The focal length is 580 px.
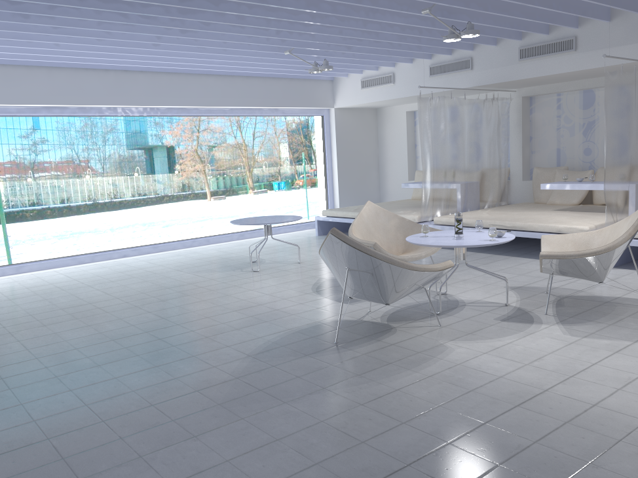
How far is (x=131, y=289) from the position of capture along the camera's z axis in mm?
5798

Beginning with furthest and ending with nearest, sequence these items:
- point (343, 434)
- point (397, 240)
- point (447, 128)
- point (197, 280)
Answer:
point (447, 128) → point (197, 280) → point (397, 240) → point (343, 434)

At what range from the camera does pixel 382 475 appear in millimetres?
2206

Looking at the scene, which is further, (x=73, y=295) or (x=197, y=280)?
(x=197, y=280)

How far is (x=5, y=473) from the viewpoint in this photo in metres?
2.38

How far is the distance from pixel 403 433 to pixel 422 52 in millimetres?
5953

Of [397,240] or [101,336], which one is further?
[397,240]

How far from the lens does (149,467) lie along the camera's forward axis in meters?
2.36

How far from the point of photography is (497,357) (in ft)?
11.1

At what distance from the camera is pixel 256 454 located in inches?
95.3

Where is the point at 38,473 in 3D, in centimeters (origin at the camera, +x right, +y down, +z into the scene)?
(-114, 96, 237)

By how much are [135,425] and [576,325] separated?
2.85 m

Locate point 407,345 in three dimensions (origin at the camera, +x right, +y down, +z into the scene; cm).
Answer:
(56, 67, 367)

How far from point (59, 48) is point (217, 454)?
202 inches

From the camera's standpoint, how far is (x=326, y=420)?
269 cm

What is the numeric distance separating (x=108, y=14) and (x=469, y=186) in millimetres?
4894

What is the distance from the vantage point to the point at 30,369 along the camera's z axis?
362 cm

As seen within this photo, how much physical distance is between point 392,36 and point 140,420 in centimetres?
523

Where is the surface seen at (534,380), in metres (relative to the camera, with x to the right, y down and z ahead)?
(1.12, 0.74, 3.01)

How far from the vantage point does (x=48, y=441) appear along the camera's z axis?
2.64m

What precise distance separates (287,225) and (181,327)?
17.3ft

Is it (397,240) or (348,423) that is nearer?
(348,423)

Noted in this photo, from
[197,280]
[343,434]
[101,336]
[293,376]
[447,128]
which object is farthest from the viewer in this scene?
[447,128]
